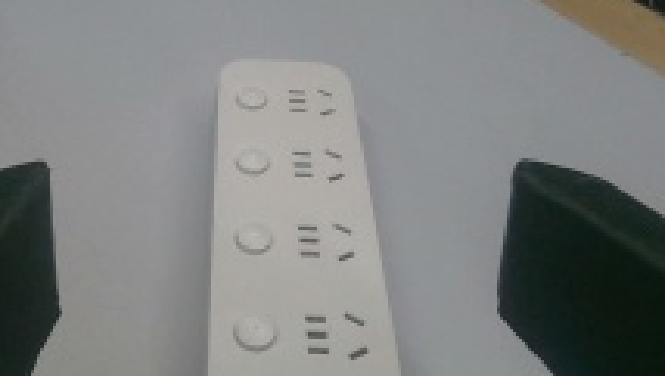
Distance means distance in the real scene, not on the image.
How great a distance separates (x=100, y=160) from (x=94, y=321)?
0.091m

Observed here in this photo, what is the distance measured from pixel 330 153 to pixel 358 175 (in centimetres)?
1.7

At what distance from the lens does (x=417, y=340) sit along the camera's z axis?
0.952ft

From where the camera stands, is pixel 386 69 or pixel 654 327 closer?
pixel 654 327

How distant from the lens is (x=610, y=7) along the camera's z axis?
50.7cm

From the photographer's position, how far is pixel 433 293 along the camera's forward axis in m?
0.307

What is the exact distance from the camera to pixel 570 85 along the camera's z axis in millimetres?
426

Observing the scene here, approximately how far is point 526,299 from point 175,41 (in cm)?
33.2

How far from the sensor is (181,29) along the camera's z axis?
1.320 feet

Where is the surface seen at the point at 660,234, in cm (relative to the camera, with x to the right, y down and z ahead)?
(3.7, 0.5, 8.5)

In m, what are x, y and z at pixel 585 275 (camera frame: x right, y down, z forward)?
(0.030, 0.011, 0.090)

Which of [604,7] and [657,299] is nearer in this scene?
[657,299]

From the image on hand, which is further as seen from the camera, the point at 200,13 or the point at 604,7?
the point at 604,7

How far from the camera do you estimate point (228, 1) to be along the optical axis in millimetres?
430

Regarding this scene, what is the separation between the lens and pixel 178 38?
0.396m

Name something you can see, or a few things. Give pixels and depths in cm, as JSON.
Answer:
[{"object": "strip", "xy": [299, 256], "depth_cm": 26.7}]

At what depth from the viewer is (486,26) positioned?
45.4cm

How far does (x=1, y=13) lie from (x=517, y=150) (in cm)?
31.0
